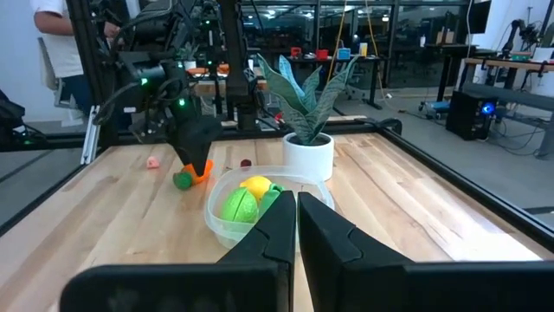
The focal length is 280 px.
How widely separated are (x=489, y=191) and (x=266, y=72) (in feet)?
1.366

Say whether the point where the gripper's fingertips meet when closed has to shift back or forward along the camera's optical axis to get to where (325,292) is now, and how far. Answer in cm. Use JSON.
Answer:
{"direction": "back", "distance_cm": 3.6}

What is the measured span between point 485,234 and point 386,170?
21.4 cm

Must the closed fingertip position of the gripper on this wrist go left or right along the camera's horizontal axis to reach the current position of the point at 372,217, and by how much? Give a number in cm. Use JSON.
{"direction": "right", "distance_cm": 13.6}

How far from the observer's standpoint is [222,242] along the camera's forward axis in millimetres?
360

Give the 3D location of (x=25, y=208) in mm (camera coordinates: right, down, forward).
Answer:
(-407, 86, 454)

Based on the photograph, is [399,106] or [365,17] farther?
[399,106]

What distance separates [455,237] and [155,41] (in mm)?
516

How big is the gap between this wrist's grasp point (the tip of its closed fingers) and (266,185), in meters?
0.332

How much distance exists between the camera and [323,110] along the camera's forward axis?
48.3 cm

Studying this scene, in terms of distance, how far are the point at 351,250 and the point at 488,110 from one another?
150.29 inches

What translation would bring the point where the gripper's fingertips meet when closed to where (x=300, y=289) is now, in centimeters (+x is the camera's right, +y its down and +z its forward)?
(1.7, 12.7, 19.4)

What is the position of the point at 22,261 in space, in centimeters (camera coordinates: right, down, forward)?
(-31.5, 13.2, 34.8)

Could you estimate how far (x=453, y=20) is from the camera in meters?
3.619

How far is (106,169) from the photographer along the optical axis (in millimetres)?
593

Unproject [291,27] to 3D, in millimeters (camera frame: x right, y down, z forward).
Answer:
(242, -1920, 4207)

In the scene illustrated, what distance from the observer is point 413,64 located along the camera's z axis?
462.5 cm

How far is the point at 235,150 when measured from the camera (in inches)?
27.03

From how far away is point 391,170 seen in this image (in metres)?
0.572

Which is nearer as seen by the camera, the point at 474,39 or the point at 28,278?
the point at 28,278

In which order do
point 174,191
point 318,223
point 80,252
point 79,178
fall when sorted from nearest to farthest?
point 318,223, point 80,252, point 174,191, point 79,178

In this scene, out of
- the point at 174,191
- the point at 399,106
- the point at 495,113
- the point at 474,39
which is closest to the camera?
the point at 174,191

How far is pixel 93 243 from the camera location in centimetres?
37.6

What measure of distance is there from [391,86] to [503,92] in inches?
73.10

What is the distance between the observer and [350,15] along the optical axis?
13.804 ft

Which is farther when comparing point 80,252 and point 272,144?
point 272,144

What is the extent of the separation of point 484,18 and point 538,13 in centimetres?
48.9
